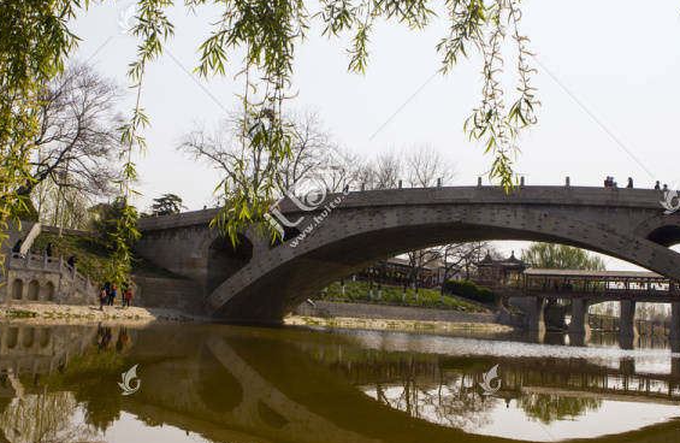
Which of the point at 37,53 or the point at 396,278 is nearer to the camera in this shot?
the point at 37,53

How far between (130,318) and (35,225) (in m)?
7.64

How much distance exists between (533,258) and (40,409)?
76.5 metres

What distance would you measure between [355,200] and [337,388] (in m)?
18.9

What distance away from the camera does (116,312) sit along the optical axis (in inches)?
1018

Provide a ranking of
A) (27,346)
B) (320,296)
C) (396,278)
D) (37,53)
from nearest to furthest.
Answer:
(37,53) → (27,346) → (320,296) → (396,278)

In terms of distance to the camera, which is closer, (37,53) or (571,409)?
(37,53)

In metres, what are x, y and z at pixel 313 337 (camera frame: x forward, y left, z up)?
(25.60, 1.04, -4.49)

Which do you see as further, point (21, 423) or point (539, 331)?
point (539, 331)

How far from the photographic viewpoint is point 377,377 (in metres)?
12.6

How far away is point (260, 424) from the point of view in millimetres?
7218

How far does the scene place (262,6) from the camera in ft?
9.42

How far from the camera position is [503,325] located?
58.6 m

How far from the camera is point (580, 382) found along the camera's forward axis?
14969 mm

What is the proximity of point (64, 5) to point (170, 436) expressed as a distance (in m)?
4.44

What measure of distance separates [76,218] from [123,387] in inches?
1759

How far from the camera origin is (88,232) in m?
37.8

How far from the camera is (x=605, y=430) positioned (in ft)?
28.6

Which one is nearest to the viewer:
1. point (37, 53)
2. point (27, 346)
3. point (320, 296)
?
point (37, 53)

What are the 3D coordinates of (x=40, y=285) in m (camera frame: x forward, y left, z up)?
(24.78, 11.47, -2.46)

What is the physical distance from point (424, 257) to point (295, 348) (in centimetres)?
4179

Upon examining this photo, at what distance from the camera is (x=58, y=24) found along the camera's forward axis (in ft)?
9.40

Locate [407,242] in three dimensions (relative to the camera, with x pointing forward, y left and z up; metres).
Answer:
(33.46, -3.38, -1.05)
